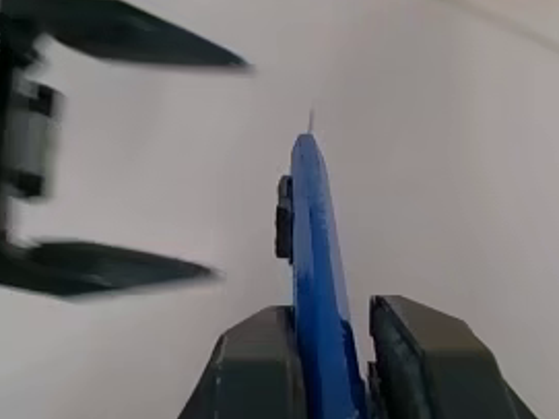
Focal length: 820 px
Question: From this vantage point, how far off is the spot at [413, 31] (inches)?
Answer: ~15.3 inches

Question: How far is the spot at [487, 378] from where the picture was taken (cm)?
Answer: ~7.3 centimetres

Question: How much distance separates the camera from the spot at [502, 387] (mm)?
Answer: ~72 millimetres

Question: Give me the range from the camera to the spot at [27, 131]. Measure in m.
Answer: ~0.234 metres

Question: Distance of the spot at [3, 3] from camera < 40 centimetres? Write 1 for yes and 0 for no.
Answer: 1

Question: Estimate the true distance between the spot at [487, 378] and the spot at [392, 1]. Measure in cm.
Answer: ~35.6 centimetres

